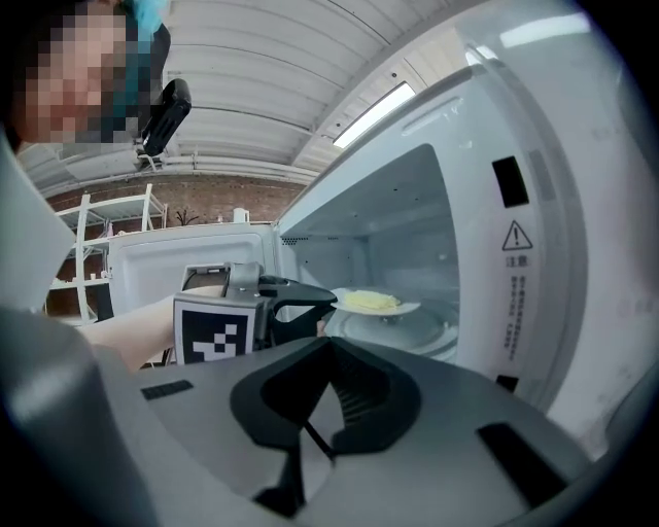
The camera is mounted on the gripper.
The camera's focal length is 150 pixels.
the spot at pixel 335,137 vs the spot at pixel 275,119 farther ... spot at pixel 335,137
the spot at pixel 274,199 distance from viewpoint (metres) ... 2.3
depth reading for the spot at pixel 233,245 (metres) ... 0.2
the spot at pixel 262,129 distance from viewpoint (metres) ... 1.6
distance camera to the spot at pixel 214,186 (metres) ... 1.8
dist the spot at pixel 331,180 to the spot at pixel 262,129 (metres) ... 2.3
